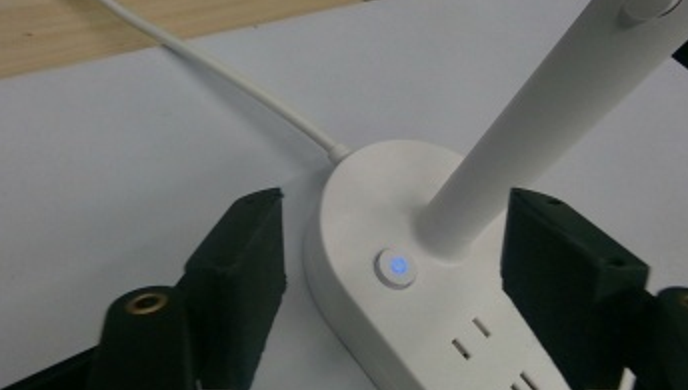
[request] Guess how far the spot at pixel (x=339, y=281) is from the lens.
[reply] ~6.1in
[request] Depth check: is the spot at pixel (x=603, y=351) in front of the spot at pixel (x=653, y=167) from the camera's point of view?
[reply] yes
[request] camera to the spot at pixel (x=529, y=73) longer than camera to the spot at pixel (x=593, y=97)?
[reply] yes
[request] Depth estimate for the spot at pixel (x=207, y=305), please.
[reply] ~2.8in
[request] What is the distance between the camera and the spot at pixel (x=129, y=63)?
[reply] ~8.7in
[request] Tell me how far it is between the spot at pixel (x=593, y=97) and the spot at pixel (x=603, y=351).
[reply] ~2.5in
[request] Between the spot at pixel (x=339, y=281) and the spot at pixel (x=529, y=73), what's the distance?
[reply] ~10.1in
